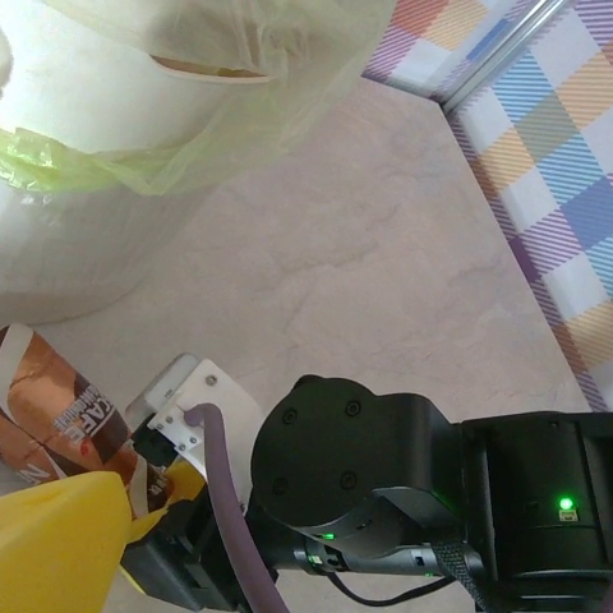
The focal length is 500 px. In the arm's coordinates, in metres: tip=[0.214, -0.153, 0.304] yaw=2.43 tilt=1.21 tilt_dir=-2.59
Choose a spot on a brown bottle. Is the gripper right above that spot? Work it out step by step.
Brown bottle: pixel (31, 402)
Spot straight below the gripper: below the image
Error right in the image: about -0.055 m
Error up in the image: about 0.091 m
Image right, in the arm's axes = (cos(yaw), sin(yaw)) = (cos(2.43), sin(2.43)) = (-0.757, 0.653)
Image up, in the arm's axes = (-sin(yaw), cos(yaw)) = (-0.653, -0.757)
Move = error right * image right + error up * image up = -0.055 * (-0.757, 0.653) + 0.091 * (-0.653, -0.757) = (-0.018, -0.105) m
Target = tip + move = (0.214, -0.153) + (-0.018, -0.105) = (0.196, -0.258) m
Distance to move = sqrt((-0.018)^2 + (-0.105)^2) = 0.107 m
Lined up (within 0.02 m)? 0.107 >= 0.02, so no
